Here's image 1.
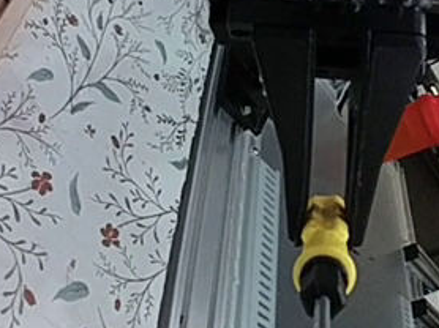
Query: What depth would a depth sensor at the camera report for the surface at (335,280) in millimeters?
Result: 145 mm
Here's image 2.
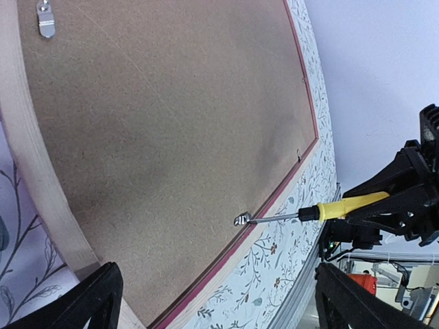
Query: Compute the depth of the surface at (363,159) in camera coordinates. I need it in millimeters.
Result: 632 mm
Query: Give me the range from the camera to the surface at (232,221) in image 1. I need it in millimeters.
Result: 499 mm
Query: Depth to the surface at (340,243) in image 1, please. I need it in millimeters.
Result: 171 mm
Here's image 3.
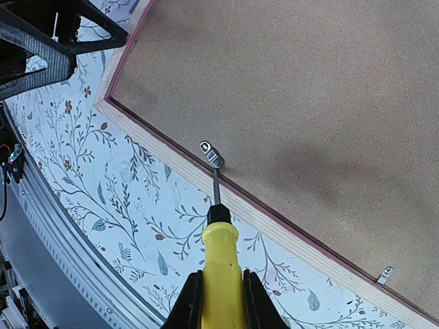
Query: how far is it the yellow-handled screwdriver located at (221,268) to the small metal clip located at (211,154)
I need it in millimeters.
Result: 101 mm
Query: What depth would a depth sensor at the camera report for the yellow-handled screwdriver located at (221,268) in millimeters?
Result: 88 mm
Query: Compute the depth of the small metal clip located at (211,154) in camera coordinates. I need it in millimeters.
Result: 176 mm
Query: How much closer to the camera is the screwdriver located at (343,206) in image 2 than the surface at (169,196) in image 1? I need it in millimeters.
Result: 250 mm
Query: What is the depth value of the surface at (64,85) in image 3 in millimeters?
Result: 255 mm
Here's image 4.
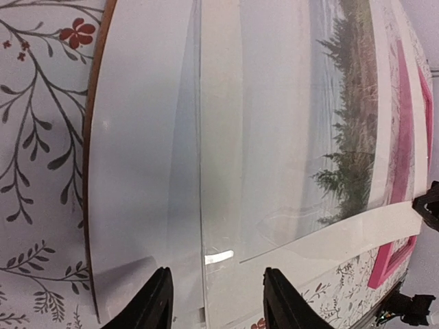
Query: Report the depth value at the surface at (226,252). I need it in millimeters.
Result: 134 mm
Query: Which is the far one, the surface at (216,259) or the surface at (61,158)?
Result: the surface at (216,259)
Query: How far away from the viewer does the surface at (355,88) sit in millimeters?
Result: 192 mm
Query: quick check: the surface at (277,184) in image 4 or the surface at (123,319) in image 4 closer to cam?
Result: the surface at (123,319) in image 4
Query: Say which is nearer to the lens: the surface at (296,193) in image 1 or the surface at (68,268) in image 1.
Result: the surface at (296,193) in image 1
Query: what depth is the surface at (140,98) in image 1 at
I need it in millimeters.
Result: 462 mm
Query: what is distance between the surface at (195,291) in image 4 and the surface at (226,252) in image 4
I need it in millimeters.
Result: 31 mm
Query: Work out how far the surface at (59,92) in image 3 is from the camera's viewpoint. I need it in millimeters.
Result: 262 mm
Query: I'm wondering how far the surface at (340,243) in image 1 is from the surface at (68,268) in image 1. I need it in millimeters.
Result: 214 mm
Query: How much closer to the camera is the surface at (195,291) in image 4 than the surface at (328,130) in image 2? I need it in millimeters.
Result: 458 mm
